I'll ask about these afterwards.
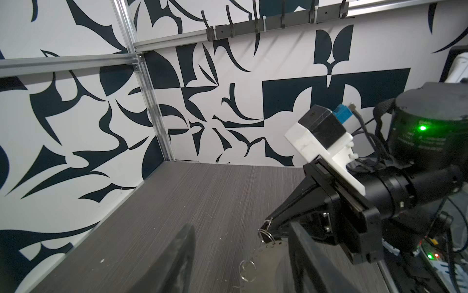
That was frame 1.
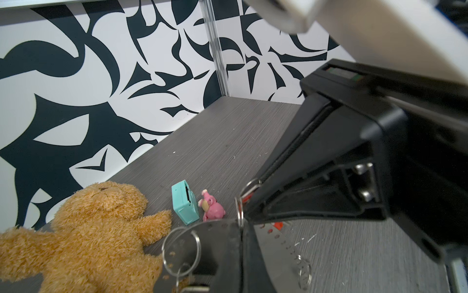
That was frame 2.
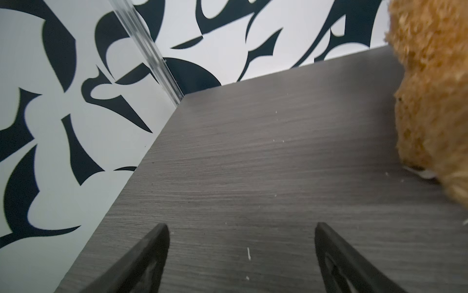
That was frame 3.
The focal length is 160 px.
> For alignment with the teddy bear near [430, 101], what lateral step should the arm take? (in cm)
Right 15.0 cm.
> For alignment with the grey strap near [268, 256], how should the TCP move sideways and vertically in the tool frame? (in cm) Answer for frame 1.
Right 3.7 cm and down 12.8 cm.
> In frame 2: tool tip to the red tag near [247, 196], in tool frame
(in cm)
Right 0.6 cm, up 1.3 cm and forward 1.4 cm.
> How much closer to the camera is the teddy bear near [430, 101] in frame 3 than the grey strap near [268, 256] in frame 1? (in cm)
8.0 cm.
